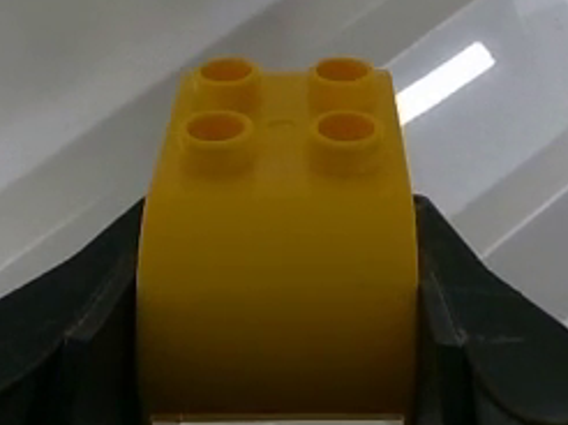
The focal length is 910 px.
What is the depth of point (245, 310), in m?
0.10
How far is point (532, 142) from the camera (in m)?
0.25
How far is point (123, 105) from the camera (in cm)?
20.7
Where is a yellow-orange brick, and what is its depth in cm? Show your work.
Location: (271, 289)
Opposite edges: (139, 255), (416, 255)
Apparent span = 416 - 139 = 277 px
Real span ~ 3.3 cm
Depth = focal length * real span / apparent span = 910 * 3.3 / 277 = 10.8 cm
